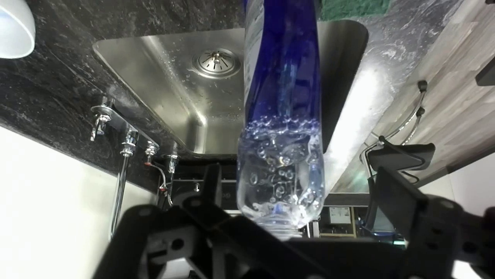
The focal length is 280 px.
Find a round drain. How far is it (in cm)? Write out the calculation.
Position in the image: (215, 63)
Edges: (194, 66), (238, 60)
Span in the image = sqrt((238 - 194)^2 + (66 - 60)^2) = 44 px
Actual span: about 10.9 cm
Depth = focal length * actual span / span in the image = 280 * 10.9 / 44 = 69.4 cm
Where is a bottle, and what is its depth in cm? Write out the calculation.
Position in the image: (280, 179)
Edges: (244, 119), (320, 119)
Span in the image = 320 - 244 = 76 px
Actual span: about 5.5 cm
Depth = focal length * actual span / span in the image = 280 * 5.5 / 76 = 20.3 cm
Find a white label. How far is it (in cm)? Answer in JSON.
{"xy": [250, 37], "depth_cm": 24.0}
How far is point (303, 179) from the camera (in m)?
0.19
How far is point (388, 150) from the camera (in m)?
1.98
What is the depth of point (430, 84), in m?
2.06
